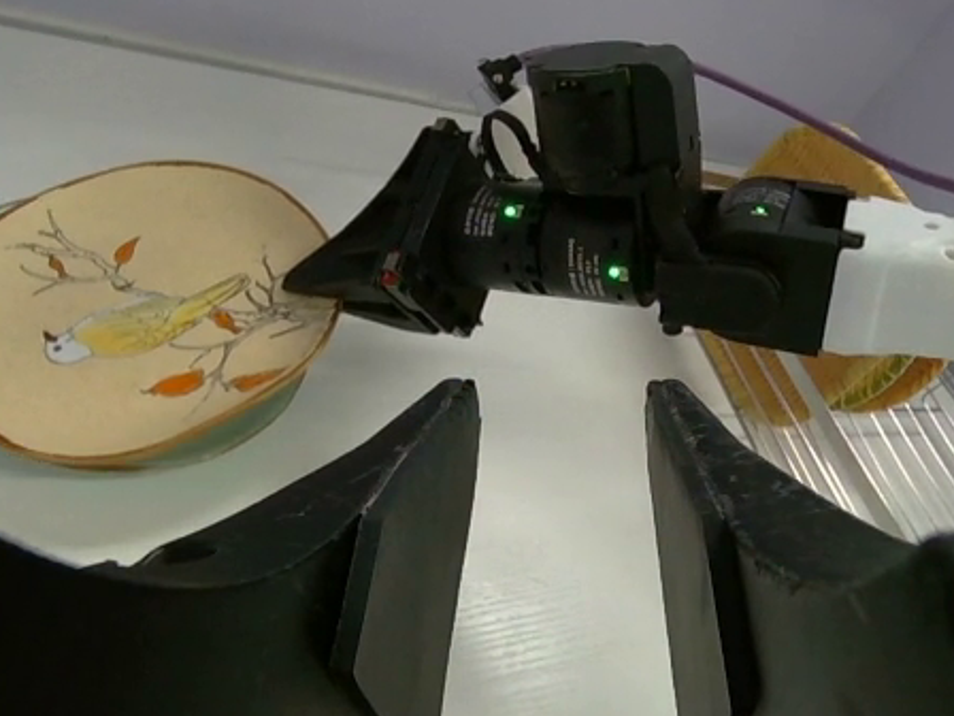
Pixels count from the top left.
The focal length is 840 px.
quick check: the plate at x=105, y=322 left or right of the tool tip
Left.
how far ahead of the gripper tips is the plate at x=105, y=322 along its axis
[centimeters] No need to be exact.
I'd say 19 cm.
